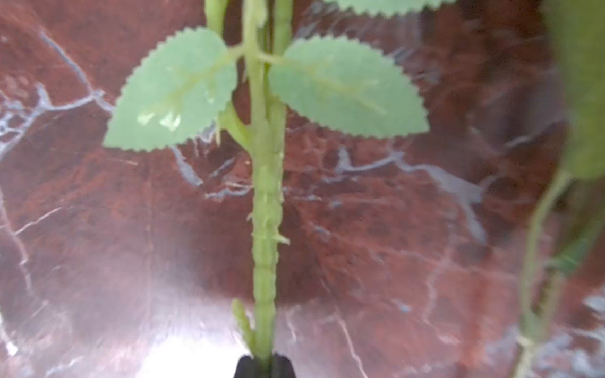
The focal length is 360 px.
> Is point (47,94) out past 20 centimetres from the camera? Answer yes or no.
No.
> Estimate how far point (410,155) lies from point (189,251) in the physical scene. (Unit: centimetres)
7.2 centimetres.
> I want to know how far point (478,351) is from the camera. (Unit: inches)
5.0 inches.
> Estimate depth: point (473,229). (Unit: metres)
0.117 metres.
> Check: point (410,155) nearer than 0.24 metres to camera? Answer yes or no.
Yes.
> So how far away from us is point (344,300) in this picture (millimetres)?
117 millimetres.
